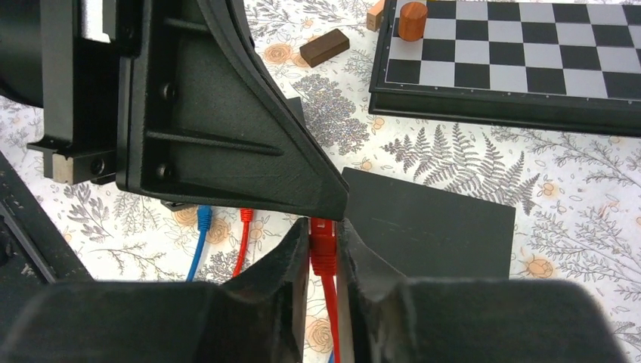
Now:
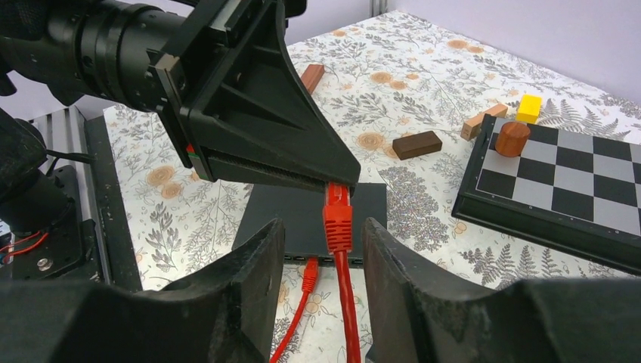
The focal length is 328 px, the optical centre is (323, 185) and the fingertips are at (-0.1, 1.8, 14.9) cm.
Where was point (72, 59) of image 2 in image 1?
out of view
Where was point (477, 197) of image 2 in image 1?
[387, 89]
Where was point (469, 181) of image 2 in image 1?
[378, 75]
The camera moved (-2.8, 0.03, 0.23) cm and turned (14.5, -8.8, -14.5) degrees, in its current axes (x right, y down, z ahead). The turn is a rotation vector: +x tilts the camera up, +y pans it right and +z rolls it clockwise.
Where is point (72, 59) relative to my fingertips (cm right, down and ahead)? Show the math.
Same point in image 1: out of view, so can't triangulate
Depth ≈ 17.0 cm
Right of the camera ≈ -13.2 cm
Down from the camera ≈ -6.6 cm
Offset = (right, down, depth) − fingertips = (-13.2, -6.6, 17.0) − (-0.1, 1.8, 14.9) = (-13.1, -8.4, 2.1) cm
Between the fingers? no
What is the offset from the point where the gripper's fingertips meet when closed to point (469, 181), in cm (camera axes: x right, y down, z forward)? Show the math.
Same point in image 1: (378, 75)
Lens distortion: small
Corrected for the turn = (378, 75) rotated by (-14.5, 8.8, 14.5) degrees = (443, 182)
Disparity in x = 443 − 469 = -26 px
Pixels from centre = 443 − 323 = 120 px
Depth = (focal length × move right − pixels from centre × move ahead) / disparity = (328 × (-2.8) − 120 × 0.23) / (-26) = (-918.4 − 27.6) / (-26) = -946 / (-26) = 36.4 cm
Right of the camera = (x − centre x) × depth / focal length = (469 − 323) × 36.4 / 328 = 16.2 cm
Down from the camera = (y − centre y) × depth / focal length = (181 − 185) × 36.4 / 328 = -0.4 cm
Offset = (right, down, depth) − fingertips = (16.2, -0.4, 36.4) − (-0.1, 1.8, 14.9) = (16.3, -2.2, 21.5) cm
Between the fingers? no
